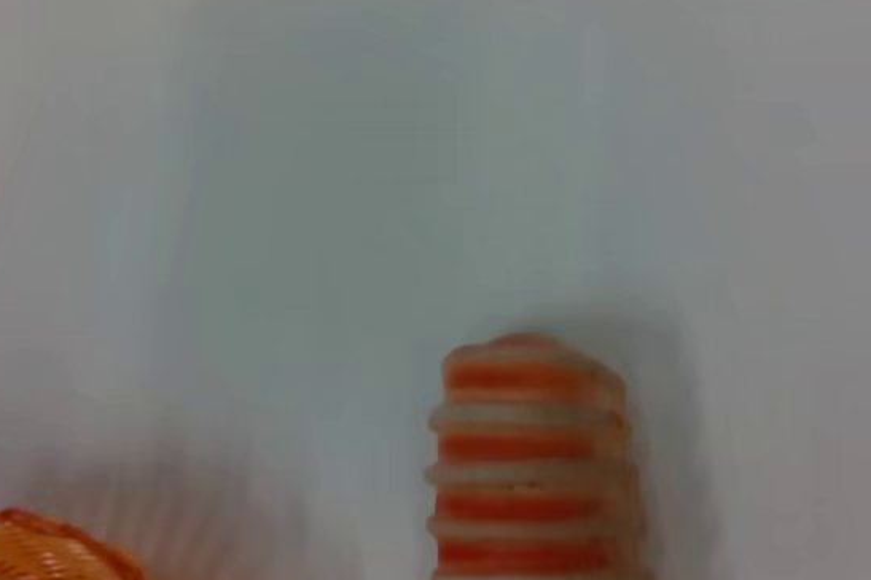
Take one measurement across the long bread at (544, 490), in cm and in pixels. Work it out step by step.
Physical span ≈ 6.1 cm
Edge pixels: (434, 500), (641, 483)
Apparent span = sqrt((641 - 434)^2 + (500 - 483)^2) = 208 px
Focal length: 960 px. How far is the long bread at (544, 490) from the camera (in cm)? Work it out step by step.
Distance from the camera = focal length * physical span / apparent span = 960 * 6.1 / 208 = 28.2 cm
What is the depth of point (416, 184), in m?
0.355
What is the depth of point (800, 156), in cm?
29.3
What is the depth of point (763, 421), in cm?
28.2
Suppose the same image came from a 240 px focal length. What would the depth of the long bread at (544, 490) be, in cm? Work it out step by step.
Distance from the camera = focal length * physical span / apparent span = 240 * 6.1 / 208 = 7.0 cm
